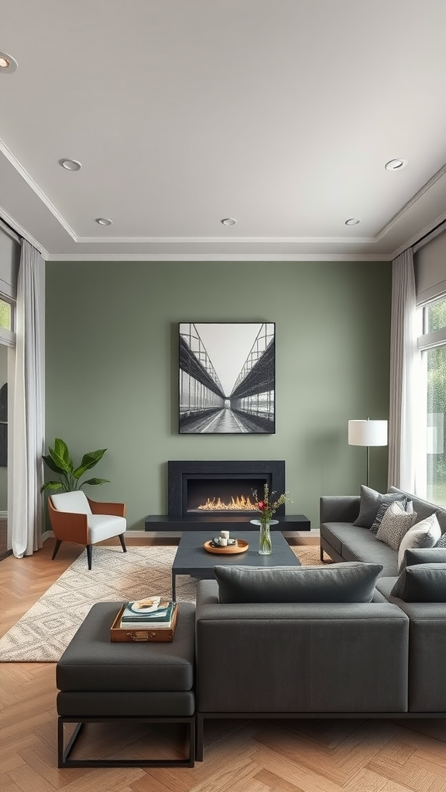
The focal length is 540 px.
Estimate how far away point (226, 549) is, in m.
4.008
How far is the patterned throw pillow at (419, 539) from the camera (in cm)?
320.9
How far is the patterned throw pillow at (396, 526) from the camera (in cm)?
397.9
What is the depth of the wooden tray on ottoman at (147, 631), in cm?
229.7
